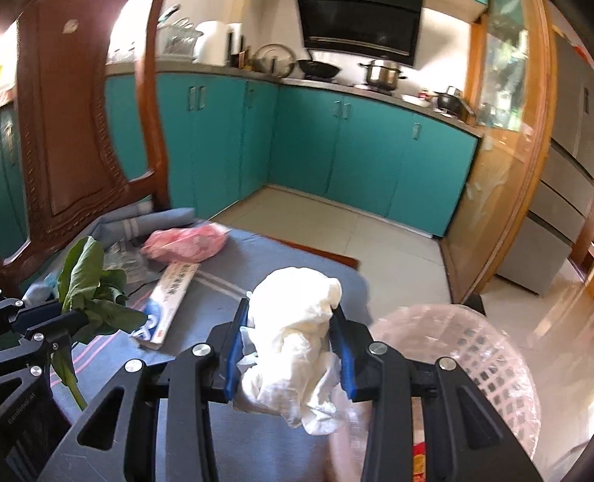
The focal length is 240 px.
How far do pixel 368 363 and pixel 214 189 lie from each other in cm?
115.5

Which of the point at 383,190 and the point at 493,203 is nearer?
the point at 493,203

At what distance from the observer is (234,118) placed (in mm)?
1033

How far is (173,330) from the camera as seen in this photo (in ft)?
0.751

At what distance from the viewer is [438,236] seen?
55.80 inches

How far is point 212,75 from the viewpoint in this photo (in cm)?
76.5

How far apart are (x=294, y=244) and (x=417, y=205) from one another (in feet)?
4.081

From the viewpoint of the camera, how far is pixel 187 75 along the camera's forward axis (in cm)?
64.7

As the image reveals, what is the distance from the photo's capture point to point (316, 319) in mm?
87

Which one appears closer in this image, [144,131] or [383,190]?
[144,131]

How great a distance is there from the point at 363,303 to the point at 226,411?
0.718 ft

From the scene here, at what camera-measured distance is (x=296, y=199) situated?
5.139 feet

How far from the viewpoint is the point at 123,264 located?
24.9 centimetres

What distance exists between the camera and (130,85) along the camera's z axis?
45.5 centimetres

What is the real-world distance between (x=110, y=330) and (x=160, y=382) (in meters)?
0.100

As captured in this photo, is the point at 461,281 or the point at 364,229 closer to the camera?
the point at 461,281

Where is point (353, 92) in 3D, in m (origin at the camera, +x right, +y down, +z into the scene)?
(0.330, -0.856, 1.150)

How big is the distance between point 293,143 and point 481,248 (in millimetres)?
1237

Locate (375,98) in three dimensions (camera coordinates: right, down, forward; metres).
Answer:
(0.449, -0.813, 1.126)

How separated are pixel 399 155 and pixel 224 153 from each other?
3.206 feet

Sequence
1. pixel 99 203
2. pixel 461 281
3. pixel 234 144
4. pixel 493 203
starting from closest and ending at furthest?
pixel 99 203 < pixel 493 203 < pixel 461 281 < pixel 234 144

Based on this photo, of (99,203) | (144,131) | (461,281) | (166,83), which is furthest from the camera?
(461,281)

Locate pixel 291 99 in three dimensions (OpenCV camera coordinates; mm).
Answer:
(-33, -887, 1305)
